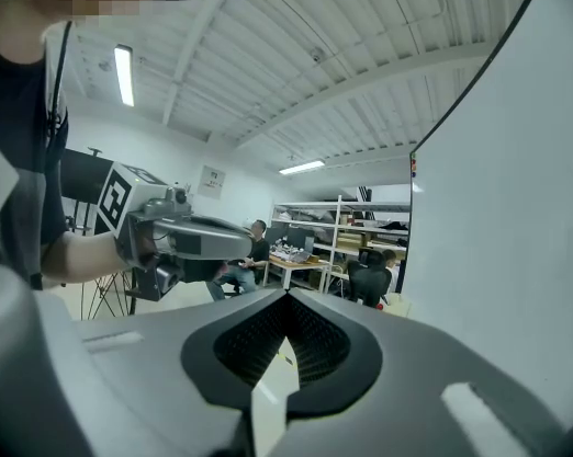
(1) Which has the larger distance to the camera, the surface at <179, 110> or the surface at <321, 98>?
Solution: surface at <179, 110>
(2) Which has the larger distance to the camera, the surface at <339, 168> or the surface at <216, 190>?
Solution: surface at <339, 168>
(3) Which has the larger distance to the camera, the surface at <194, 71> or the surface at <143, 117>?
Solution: surface at <143, 117>
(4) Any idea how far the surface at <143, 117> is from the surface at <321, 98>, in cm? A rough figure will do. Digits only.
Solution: 289
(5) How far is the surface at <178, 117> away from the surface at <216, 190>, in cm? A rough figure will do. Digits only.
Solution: 154
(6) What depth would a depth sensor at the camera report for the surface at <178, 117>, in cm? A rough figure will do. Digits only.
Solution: 227
